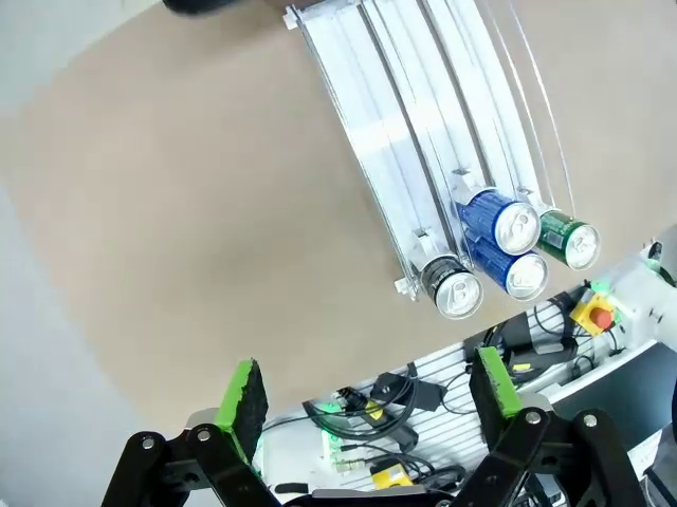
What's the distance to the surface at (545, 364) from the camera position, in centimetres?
Somewhere near 69.4 cm.
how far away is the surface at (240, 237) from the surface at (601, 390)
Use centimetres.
Somewhere around 86.5 cm.
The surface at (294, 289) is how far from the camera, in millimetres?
It's roughly 500 mm from the lens.
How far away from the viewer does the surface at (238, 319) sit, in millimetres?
It's roughly 510 mm from the lens.
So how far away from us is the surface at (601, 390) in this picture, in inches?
It's about 28.5 in away.
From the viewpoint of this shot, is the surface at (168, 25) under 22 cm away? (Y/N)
N.
